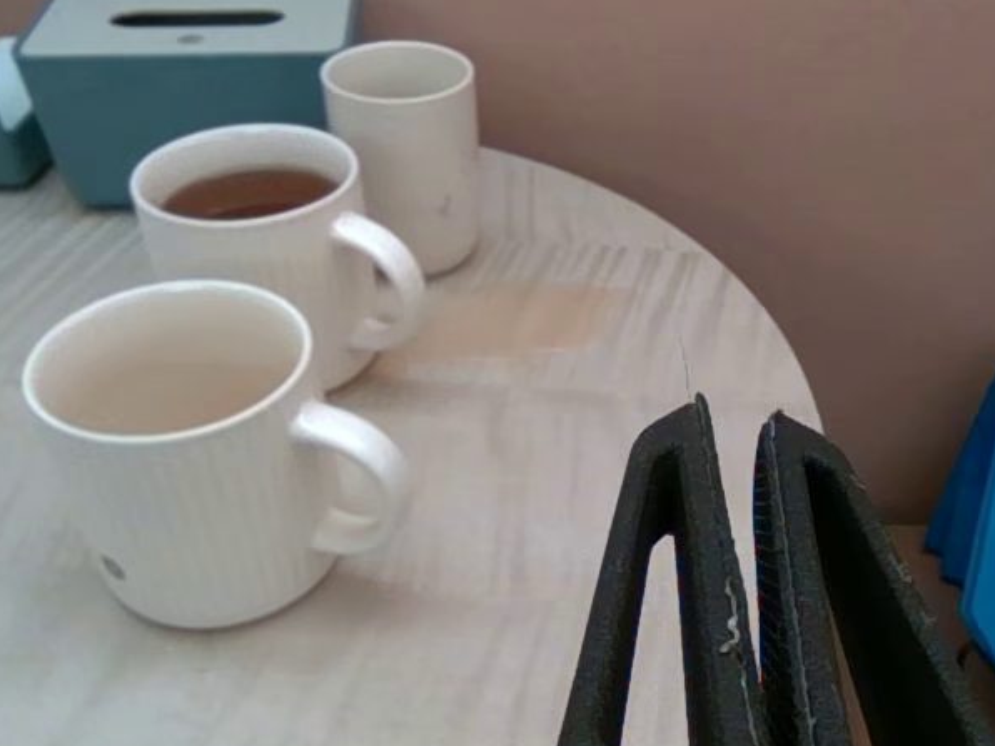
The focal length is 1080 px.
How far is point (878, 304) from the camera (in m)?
0.79
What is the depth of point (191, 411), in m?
0.39
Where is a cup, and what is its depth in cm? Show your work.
Position in the image: (192, 458)
Edges: (78, 530), (315, 366)
Span in pixels = sqrt((315 - 78)**2 + (530 - 366)**2) = 288 px
Physical span ~ 9.1 cm
Distance from the camera = focal length * physical span / span in pixels = 1080 * 9.1 / 288 = 34.1 cm
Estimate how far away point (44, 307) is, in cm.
49.8
